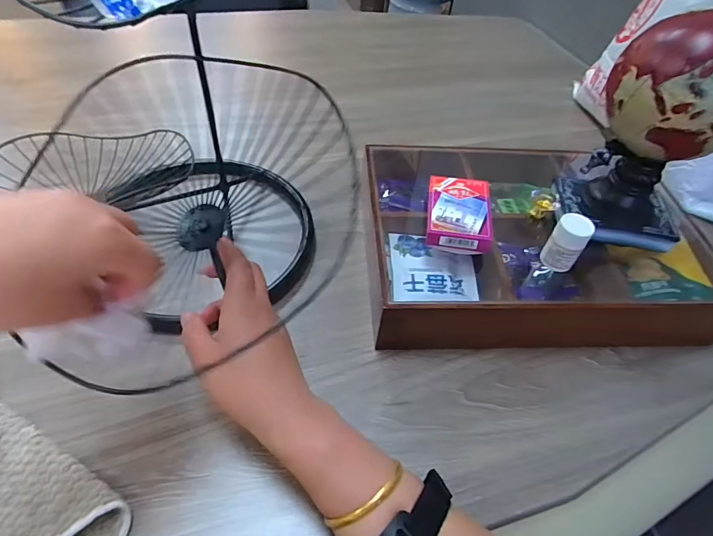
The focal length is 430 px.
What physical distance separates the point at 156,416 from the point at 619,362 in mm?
436

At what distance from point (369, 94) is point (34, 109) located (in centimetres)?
57.6

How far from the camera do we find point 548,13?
3.995 feet

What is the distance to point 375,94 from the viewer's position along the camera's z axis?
767 millimetres

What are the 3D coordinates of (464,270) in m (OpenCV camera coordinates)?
(0.112, 0.003, 0.447)

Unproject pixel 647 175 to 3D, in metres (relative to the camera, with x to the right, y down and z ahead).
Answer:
(0.262, -0.083, 0.390)

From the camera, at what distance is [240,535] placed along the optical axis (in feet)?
1.049

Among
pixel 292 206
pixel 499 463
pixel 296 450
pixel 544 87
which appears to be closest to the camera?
pixel 296 450

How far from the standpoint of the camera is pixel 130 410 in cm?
36.3

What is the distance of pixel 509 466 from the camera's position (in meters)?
0.355

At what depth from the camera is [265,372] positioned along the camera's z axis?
29.5 cm

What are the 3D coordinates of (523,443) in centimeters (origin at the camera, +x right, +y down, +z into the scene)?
(14.2, 14.9, 36.9)

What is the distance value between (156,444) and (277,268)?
19.7cm

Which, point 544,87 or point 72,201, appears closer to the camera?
point 72,201

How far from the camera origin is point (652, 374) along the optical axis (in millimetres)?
418

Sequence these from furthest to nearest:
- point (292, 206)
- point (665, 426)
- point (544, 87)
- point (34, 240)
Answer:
point (544, 87) → point (292, 206) → point (665, 426) → point (34, 240)

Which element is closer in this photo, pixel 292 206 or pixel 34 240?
pixel 34 240

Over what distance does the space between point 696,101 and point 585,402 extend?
261 millimetres

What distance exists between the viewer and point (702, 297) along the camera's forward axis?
44.8 centimetres

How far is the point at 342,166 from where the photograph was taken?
23.72 inches

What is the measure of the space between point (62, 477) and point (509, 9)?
4.915ft

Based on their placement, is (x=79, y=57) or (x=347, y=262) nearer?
(x=347, y=262)

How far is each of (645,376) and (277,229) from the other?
40.4 centimetres
